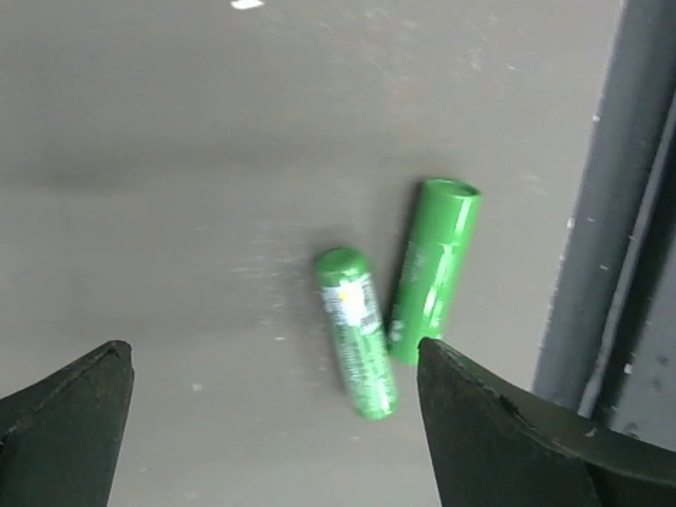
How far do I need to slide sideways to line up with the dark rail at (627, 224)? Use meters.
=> Right 0.141 meters
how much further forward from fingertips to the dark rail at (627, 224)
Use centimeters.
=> 7.9 centimeters
